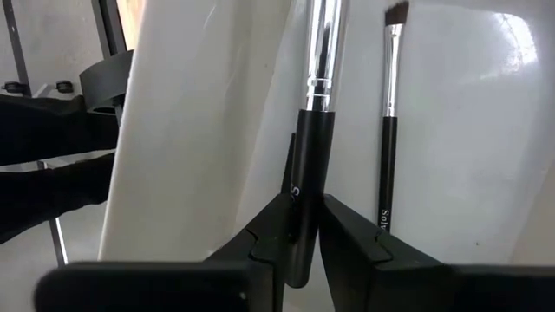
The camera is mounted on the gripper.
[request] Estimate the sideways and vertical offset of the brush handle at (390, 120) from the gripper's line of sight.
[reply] In the plane perpendicular to the gripper's axis, the tool must move to align with the brush handle at (390, 120) by 3.9 cm right and 2.7 cm up.
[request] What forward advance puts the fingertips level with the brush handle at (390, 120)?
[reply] Along where the gripper points, the separation between its tips and the brush handle at (390, 120) is 2.6 cm.
